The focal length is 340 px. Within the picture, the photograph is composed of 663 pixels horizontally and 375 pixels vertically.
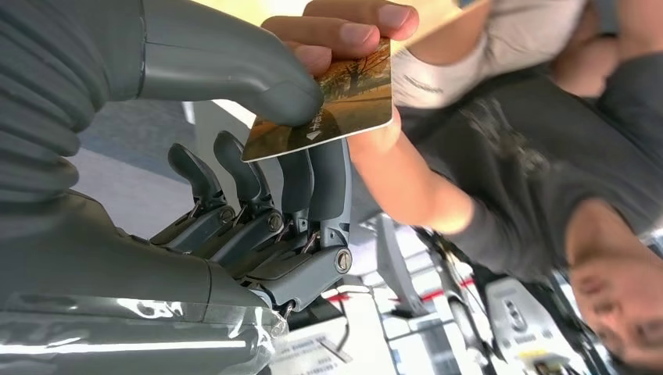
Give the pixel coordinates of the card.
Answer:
[336,105]

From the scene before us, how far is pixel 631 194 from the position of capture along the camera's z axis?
1.659 feet
